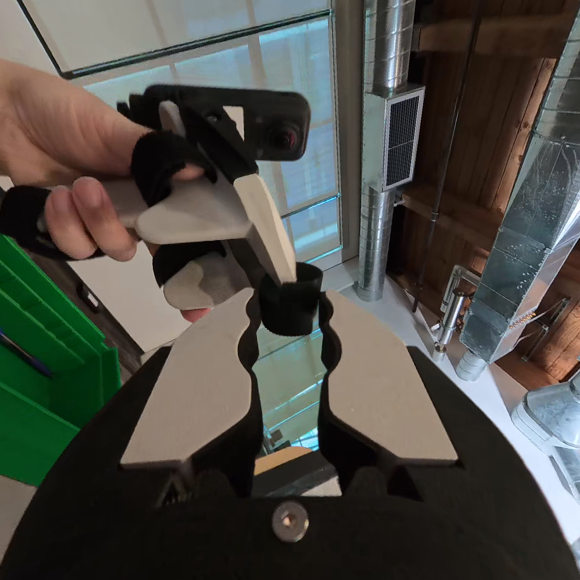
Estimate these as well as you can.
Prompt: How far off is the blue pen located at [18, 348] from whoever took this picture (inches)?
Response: 17.3 inches

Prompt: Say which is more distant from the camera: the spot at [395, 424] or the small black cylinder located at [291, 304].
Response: The small black cylinder located at [291, 304]

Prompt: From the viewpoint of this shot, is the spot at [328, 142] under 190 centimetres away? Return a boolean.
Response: False

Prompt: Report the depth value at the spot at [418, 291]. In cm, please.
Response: 328.1 centimetres

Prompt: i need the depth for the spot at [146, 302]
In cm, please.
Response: 318.1 centimetres

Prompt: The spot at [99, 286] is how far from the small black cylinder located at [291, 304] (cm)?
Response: 325.4 centimetres

